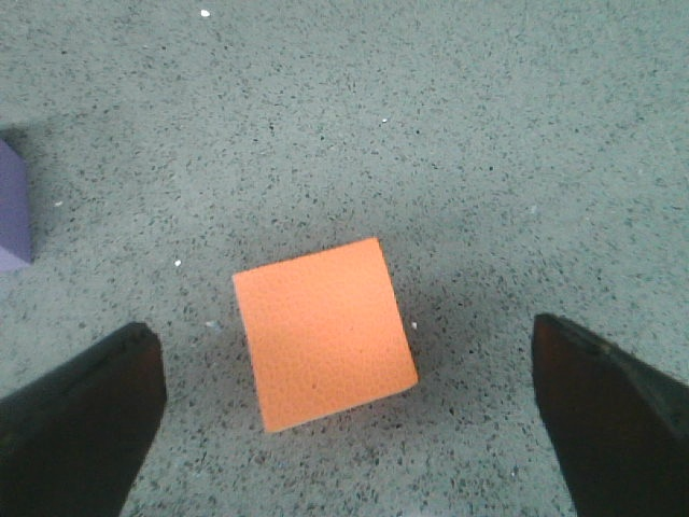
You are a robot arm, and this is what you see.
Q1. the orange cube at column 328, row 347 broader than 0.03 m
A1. Yes.

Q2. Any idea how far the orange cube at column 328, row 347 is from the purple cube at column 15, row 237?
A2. Approx. 0.163 m.

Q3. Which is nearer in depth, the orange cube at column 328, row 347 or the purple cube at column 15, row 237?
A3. The orange cube.

